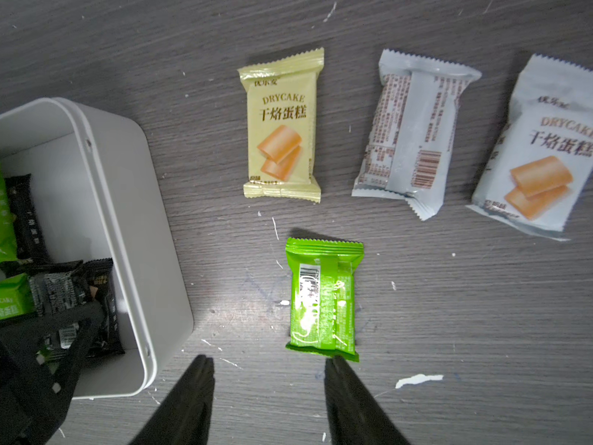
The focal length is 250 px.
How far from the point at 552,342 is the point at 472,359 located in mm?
49

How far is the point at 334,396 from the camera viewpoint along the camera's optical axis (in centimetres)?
8.3

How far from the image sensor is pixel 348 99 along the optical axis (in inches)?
6.70

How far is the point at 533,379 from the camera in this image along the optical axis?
18.6 cm

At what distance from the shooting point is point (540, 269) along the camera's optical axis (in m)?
0.174

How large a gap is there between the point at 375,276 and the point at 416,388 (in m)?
0.089

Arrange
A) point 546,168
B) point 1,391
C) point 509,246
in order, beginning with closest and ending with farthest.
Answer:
point 1,391
point 546,168
point 509,246

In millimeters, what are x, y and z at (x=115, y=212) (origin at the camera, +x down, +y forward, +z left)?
(-6, 144, 111)

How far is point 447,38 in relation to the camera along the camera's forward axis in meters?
0.159

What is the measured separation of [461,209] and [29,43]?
35.5 centimetres

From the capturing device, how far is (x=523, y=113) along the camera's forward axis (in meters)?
0.151

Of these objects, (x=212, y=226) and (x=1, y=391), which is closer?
(x=1, y=391)

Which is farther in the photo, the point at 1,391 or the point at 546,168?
the point at 546,168

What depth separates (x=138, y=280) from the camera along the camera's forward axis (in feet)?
0.504

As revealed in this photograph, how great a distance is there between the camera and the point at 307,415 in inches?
8.43

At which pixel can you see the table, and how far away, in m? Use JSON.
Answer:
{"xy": [470, 309], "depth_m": 0.183}

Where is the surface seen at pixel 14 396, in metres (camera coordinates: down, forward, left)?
(0.085, 0.117, 0.147)

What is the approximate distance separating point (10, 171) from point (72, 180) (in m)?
0.062
